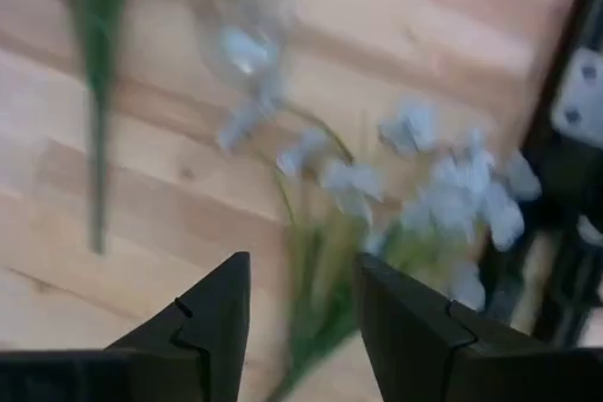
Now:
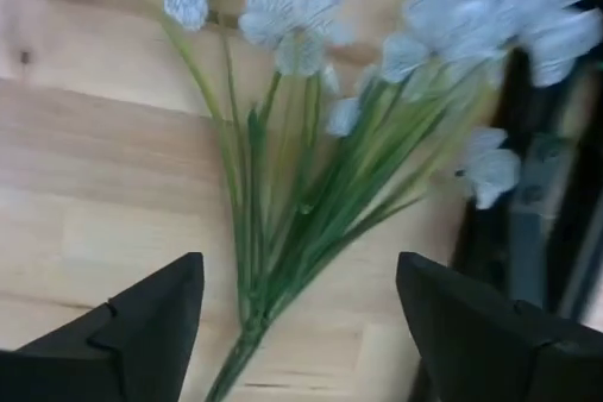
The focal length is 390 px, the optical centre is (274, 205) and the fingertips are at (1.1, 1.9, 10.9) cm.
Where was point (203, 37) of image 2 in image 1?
[296, 182]
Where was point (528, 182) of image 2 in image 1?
[495, 306]
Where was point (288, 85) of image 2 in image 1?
[342, 217]
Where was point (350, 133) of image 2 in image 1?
[378, 253]
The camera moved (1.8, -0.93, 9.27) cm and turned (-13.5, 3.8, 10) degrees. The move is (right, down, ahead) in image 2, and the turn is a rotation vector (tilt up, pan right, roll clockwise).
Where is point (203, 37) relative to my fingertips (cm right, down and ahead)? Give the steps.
In image 1: (296, 182)
Lens distortion: small
Corrected for the turn = (296, 182) rotated by (13.5, -3.8, -10) degrees = (258, 86)
Parallax in x = 258 - 203 = 55 px
Pixels from centre = 258 - 274 = -16 px
Depth = (focal length * move right - pixels from centre * move ahead) / parallax = (390 * 1.8 - (-16) * 9.27) / 55 = (702 - (-148.32)) / 55 = 850.32 / 55 = 15.5 cm
Right of the camera = (x - centre x) * depth / focal length = (203 - 274) * 15.5 / 390 = -2.8 cm
Down from the camera = (y - centre y) * depth / focal length = (37 - 205) * 15.5 / 390 = -6.7 cm
From the fingertips = (right, down, depth) - fingertips = (-2.8, -6.7, 15.5) - (1.1, 1.9, 10.9) = (-3.9, -8.6, 4.6) cm
Between the fingers? no
